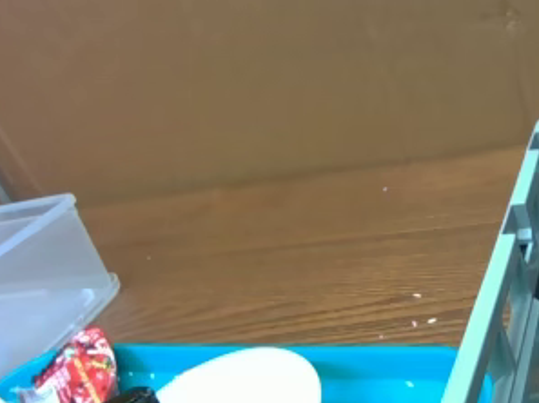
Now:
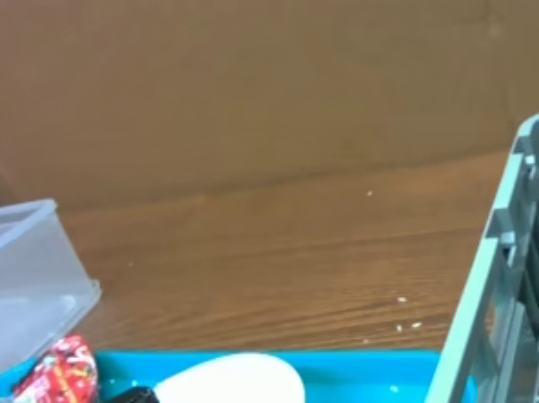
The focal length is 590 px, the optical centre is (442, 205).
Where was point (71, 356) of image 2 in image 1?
[91, 348]
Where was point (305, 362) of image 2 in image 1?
[321, 356]
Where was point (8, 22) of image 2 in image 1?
[28, 19]
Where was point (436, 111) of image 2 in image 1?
[451, 107]
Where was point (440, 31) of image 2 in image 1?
[455, 27]
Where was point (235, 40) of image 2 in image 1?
[251, 36]
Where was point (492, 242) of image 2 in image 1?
[509, 238]
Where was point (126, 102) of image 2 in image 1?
[143, 98]
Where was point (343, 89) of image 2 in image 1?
[359, 85]
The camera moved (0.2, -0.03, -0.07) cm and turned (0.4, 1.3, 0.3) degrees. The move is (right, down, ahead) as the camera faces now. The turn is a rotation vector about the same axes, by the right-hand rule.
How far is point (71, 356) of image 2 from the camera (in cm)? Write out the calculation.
Match in image 1: (91, 348)
Lens distortion: small
With the camera's turn undone = (91, 348) rotated by (-0.4, -1.3, -0.3) degrees = (73, 356)
Shift in x = 73 − 71 = 2 px, too small to triangulate
Depth ≈ 43.6 cm
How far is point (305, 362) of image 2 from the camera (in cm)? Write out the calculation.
Match in image 1: (321, 356)
Lens distortion: small
With the camera's turn undone = (321, 356) rotated by (-0.4, -1.3, -0.3) degrees = (308, 362)
Shift in x = 308 − 305 = 3 px, too small to triangulate
Depth ≈ 38.4 cm
